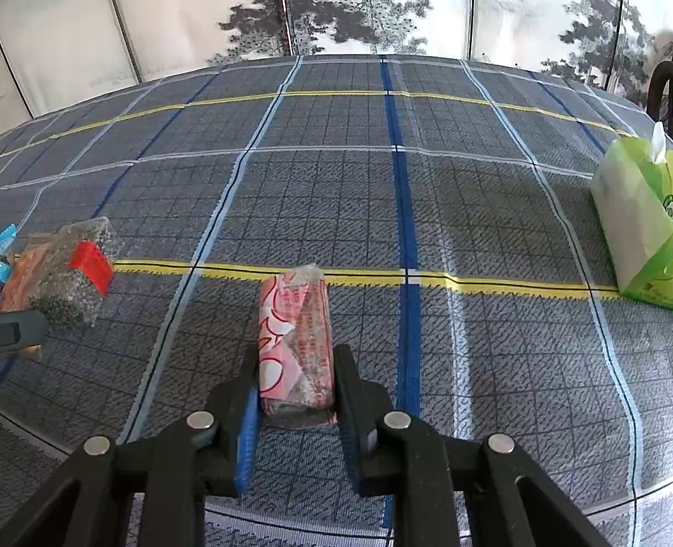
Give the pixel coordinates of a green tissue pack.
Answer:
(667, 235)

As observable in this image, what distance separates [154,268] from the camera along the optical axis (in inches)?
6.51

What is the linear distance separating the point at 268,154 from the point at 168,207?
0.078 meters

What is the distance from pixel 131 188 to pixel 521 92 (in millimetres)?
394

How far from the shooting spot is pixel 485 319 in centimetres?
14.0

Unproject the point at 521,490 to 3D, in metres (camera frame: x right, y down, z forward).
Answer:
(0.042, 0.047, 0.056)

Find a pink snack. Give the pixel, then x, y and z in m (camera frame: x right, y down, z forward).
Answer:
(297, 335), at (-0.012, 0.019, 0.104)

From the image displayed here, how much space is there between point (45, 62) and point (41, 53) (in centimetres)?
3.9

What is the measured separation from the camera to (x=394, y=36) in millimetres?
730

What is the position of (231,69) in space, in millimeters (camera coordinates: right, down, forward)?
(-129, -264, 374)

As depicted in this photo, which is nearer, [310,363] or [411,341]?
[310,363]

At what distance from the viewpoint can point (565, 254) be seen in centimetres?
16.1

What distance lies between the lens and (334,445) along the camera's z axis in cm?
11.1

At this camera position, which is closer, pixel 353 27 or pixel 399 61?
pixel 399 61

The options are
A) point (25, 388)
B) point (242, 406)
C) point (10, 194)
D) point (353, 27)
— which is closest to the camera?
point (242, 406)

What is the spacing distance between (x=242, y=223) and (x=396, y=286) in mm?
91

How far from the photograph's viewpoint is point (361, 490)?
0.217ft

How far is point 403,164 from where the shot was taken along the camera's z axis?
211 mm

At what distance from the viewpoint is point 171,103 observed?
12.59 inches
